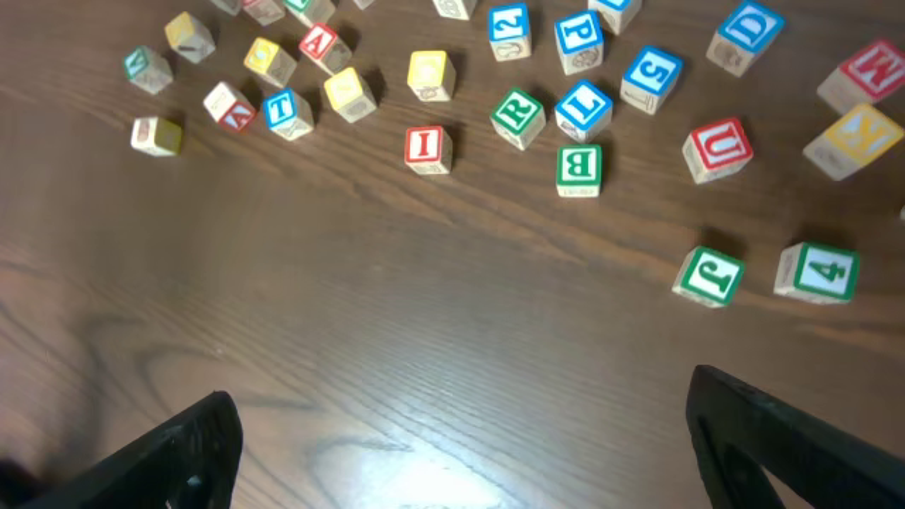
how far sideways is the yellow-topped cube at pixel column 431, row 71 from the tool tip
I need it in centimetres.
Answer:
1.5 centimetres left.
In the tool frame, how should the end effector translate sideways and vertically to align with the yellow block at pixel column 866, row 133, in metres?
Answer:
0.253 metres right and 0.022 metres up.
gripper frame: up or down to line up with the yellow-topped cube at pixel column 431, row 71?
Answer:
Up.
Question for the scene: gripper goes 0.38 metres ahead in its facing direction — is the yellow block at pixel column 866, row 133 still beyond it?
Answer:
No.
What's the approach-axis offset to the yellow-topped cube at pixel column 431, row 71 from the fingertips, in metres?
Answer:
About 0.325 metres.
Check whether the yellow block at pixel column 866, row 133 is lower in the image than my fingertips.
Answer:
No.
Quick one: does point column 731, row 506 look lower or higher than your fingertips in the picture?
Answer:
Lower.
